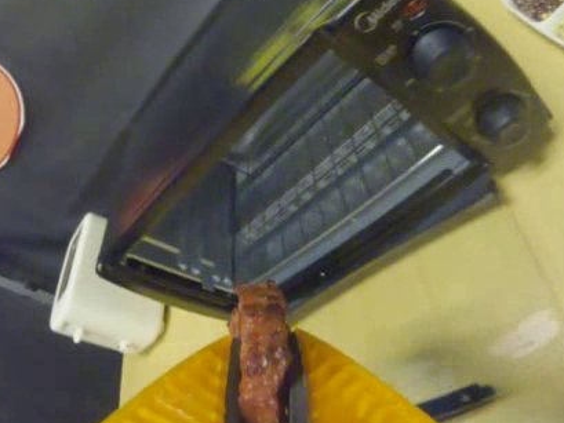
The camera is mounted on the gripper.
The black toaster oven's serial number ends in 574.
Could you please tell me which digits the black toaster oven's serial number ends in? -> The black toaster oven's serial number ends in 574.
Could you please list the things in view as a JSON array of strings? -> ["black toaster oven", "white toaster-like appliance", "reddish-brown meat-like item", "yellow-orange gripper fingers", "pale yellow work surface", "orange round item with a pale rim", "dish with dark contents", "dark handle-like object"]
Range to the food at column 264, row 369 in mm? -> 115 millimetres
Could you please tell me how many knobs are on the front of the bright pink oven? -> The oven is actually black rather than pink, and two knobs can be seen on its front.
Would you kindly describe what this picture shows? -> A gripper with yellow-orange fingers holds a reddish-brown piece of what looks like meat in front of a black toaster oven on a pale yellow surface, with a white toaster-like appliance nearby.
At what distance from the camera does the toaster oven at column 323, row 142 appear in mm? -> 444 millimetres
